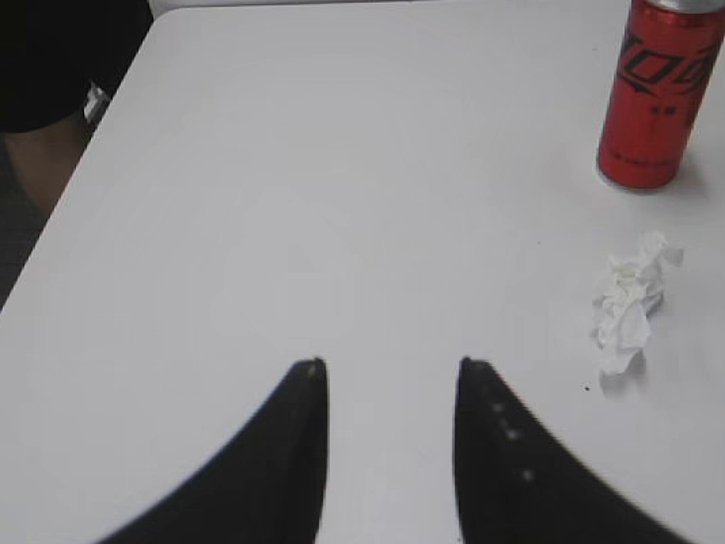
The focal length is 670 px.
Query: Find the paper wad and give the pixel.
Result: (631, 301)
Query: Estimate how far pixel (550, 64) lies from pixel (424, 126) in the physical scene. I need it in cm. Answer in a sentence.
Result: Between pixel (424, 126) and pixel (550, 64), the distance is 13.4 cm.
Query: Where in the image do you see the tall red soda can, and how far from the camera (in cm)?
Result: (660, 76), 39.2 cm
